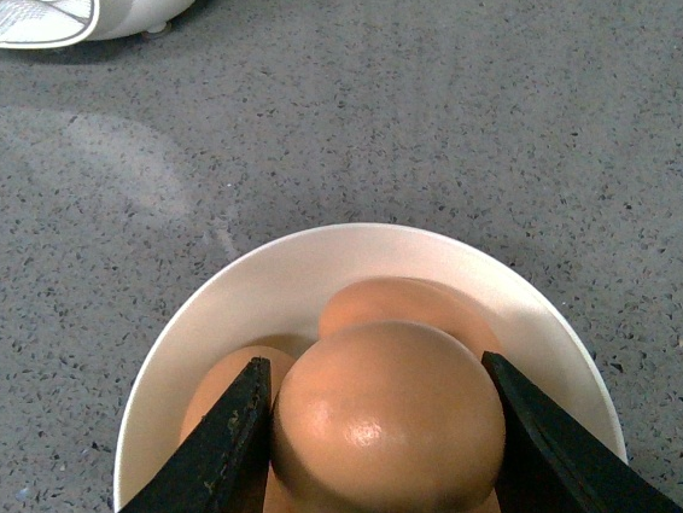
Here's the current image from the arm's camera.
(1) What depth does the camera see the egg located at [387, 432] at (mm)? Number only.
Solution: 75
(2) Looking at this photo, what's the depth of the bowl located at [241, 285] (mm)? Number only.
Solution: 137
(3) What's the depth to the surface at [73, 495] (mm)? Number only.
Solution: 150
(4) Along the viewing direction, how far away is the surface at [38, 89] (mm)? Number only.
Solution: 267
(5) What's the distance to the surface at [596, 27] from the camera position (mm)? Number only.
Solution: 250
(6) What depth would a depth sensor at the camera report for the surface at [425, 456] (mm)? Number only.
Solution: 74
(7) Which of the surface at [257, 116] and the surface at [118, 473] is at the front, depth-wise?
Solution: surface at [118, 473]
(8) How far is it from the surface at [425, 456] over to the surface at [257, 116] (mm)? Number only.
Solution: 199
